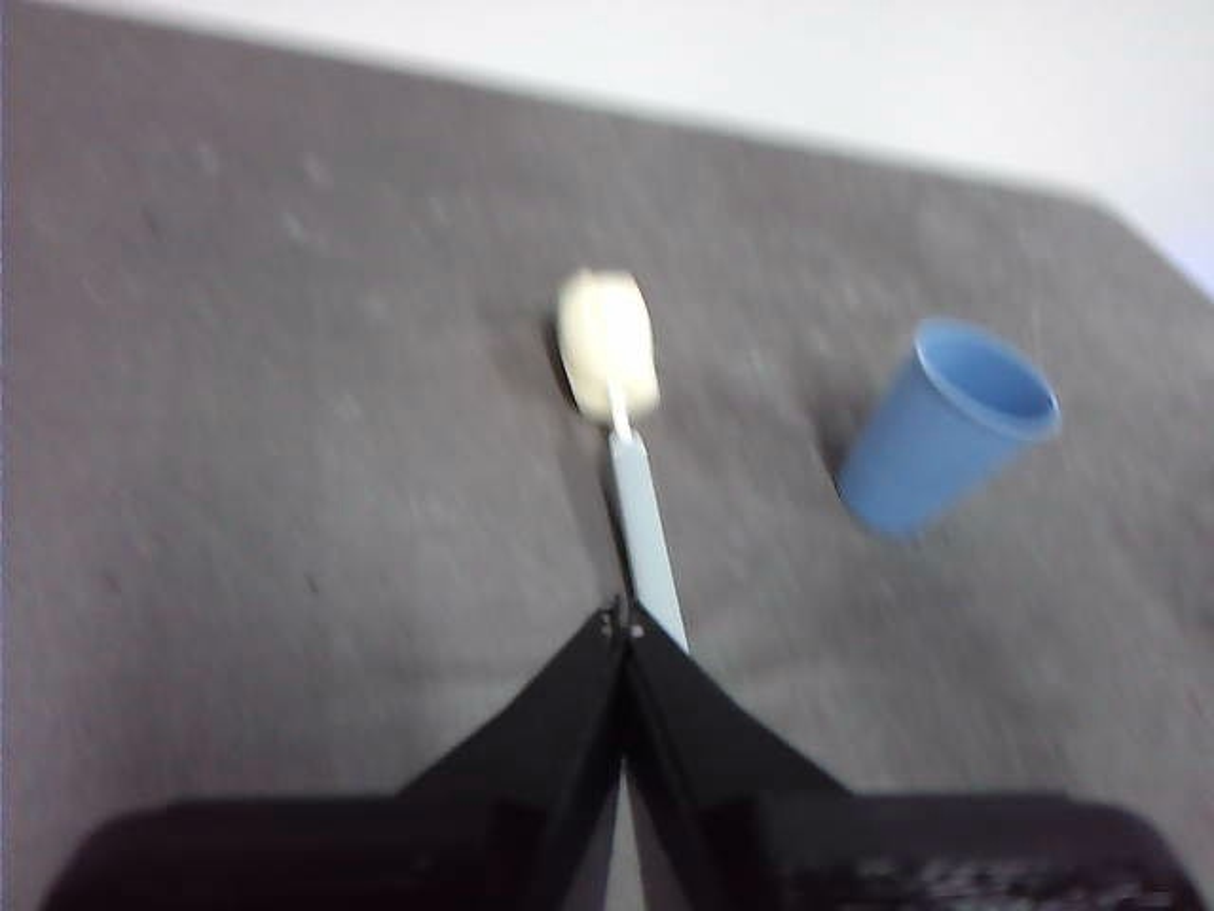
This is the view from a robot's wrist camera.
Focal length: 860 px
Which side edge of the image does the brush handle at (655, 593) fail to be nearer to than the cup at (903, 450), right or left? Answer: right
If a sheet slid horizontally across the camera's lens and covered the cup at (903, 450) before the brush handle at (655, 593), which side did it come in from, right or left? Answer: right
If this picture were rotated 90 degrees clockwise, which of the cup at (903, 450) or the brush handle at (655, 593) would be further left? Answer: the brush handle
